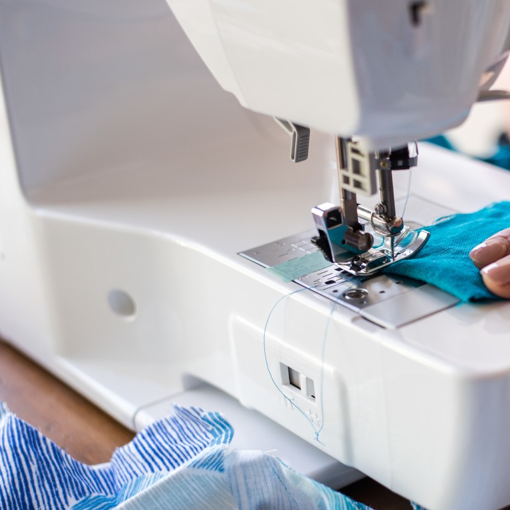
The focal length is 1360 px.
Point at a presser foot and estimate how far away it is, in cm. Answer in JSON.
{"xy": [386, 253], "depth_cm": 49.0}
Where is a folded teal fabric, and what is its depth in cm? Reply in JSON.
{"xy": [501, 216], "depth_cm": 52.8}
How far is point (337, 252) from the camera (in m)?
0.483
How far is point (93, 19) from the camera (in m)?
0.547
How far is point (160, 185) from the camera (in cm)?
57.3
